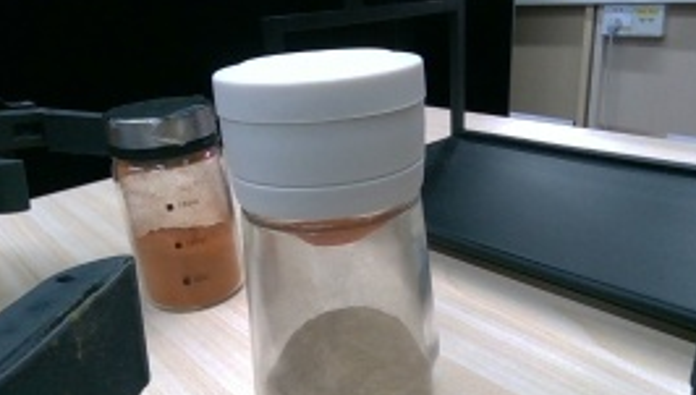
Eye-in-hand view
The distance from the camera to point <139, 375> is 3.5 inches.
The distance from the camera to point <435, 53> is 58.4 inches.
The distance from the camera to the black lid at <163, 129> is 11.4 inches.
